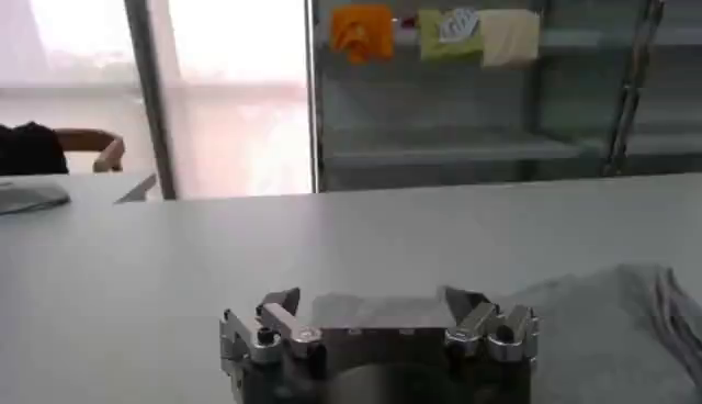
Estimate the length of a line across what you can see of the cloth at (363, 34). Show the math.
Real size ≈ 17.7 cm
Edge pixels: (331, 34), (393, 34)
Size in the image = 393 - 331 = 62 px
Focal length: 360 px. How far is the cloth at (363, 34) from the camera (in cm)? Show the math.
Distance from the camera = focal length * real size / size in the image = 360 * 17.7 / 62 = 102.8 cm
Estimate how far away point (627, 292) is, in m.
0.344
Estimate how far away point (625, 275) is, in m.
0.374
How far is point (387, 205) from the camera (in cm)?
57.4
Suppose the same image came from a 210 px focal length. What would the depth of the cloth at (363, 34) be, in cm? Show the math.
Distance from the camera = focal length * real size / size in the image = 210 * 17.7 / 62 = 60.0 cm
